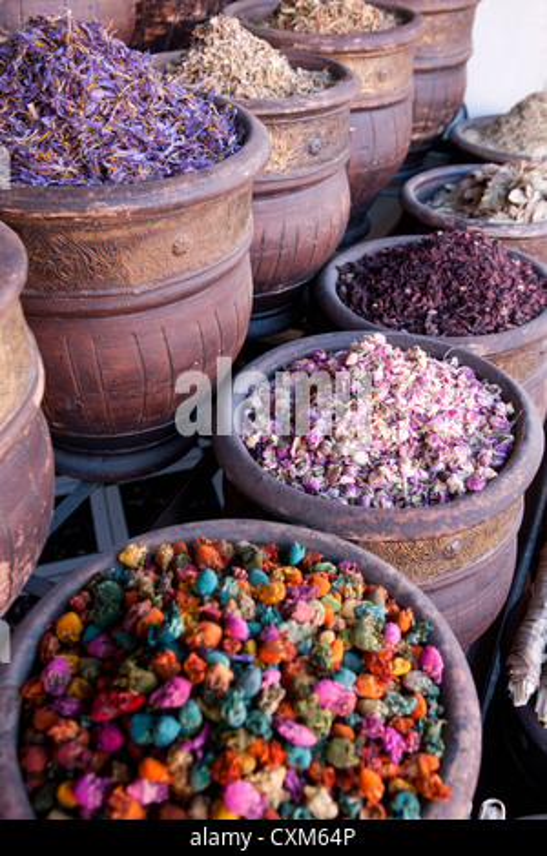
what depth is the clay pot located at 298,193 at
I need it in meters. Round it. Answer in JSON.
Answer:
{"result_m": 1.48}
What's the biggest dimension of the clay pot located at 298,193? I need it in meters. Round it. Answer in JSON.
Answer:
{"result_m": 0.36}
